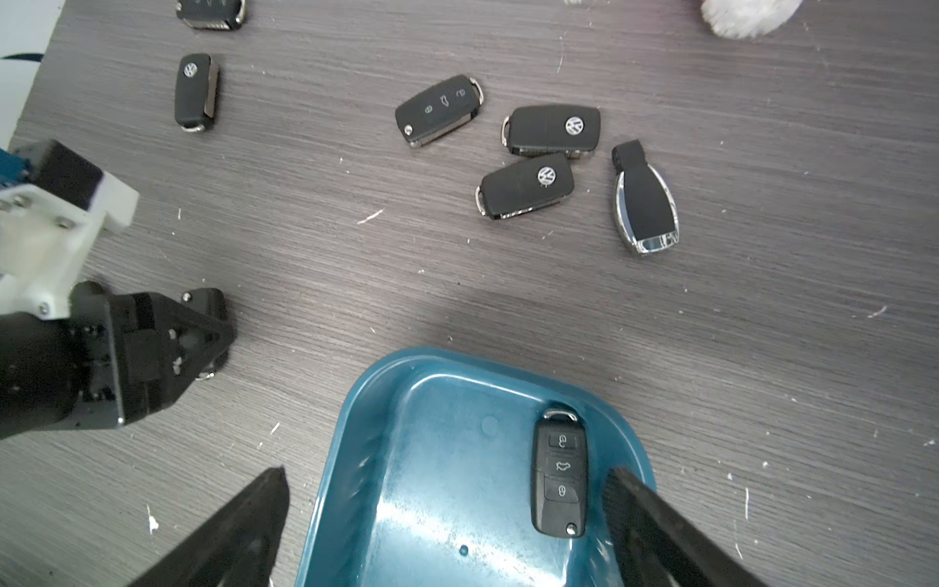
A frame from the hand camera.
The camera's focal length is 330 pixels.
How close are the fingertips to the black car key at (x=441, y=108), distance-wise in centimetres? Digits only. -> 24.2
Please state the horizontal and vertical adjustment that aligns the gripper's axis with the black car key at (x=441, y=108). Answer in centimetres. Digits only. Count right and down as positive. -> -1.3, -9.5
